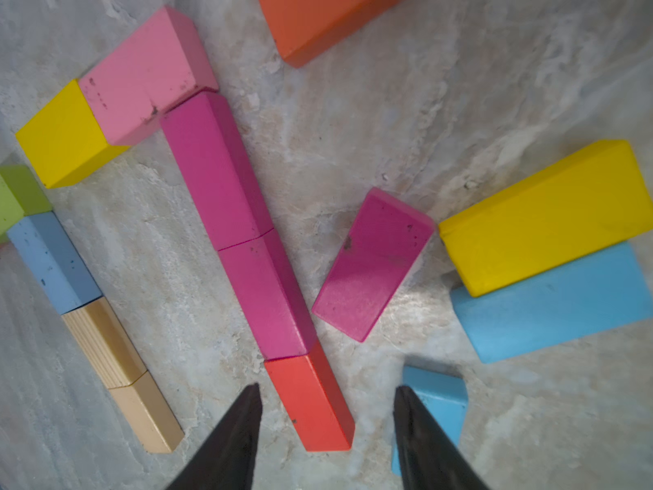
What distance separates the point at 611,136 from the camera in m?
0.09

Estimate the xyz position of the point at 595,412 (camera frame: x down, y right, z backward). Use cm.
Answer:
(7.0, 12.1, -12.0)

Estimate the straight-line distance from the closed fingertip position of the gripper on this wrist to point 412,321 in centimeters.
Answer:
5.7

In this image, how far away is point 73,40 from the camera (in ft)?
0.46

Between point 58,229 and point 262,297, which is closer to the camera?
point 262,297

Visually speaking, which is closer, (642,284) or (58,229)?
(642,284)

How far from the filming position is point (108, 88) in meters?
0.13

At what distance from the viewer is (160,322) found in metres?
0.19

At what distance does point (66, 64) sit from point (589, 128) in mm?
239

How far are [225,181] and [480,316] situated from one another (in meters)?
0.12

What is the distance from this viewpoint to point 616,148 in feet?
0.27

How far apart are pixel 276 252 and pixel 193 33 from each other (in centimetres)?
9.4

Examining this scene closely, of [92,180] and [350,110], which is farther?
[92,180]

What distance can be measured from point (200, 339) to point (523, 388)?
18.3 cm

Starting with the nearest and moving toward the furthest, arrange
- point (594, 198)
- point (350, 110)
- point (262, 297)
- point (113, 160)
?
1. point (594, 198)
2. point (350, 110)
3. point (262, 297)
4. point (113, 160)

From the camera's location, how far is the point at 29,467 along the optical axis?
34.3cm

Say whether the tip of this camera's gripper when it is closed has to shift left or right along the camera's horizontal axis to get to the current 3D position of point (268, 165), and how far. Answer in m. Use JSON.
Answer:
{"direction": "left", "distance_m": 0.030}

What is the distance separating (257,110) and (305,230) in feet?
0.18

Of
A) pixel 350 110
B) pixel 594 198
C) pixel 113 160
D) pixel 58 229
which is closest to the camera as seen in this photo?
pixel 594 198

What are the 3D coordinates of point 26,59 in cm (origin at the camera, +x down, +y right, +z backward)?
(-9.5, -16.4, -15.3)

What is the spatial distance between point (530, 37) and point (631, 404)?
14.5 cm

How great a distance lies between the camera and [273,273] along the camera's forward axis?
0.13 m

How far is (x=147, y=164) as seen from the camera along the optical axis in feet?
0.49

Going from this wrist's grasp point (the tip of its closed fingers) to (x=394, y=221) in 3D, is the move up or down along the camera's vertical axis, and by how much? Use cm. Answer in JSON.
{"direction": "up", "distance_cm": 5.9}

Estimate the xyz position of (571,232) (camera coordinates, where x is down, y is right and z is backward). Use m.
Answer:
(-0.004, 0.084, -0.092)

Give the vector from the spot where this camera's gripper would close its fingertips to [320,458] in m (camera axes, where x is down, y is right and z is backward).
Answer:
(0.082, -0.007, -0.087)

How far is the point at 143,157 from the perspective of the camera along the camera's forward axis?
15.0 centimetres
